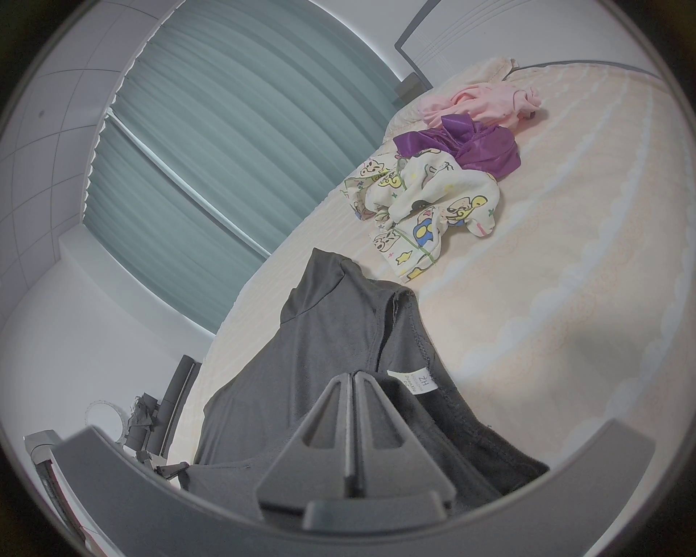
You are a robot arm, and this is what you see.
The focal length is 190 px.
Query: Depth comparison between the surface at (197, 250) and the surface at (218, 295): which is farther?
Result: the surface at (218, 295)
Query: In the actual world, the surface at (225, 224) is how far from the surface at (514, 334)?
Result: 186.6 centimetres
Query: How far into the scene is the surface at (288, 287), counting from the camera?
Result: 48.1 centimetres
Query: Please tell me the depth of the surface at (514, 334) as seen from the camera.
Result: 9.2 centimetres
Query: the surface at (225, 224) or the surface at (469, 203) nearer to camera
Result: the surface at (469, 203)
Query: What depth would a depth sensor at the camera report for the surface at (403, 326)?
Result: 15.5 centimetres
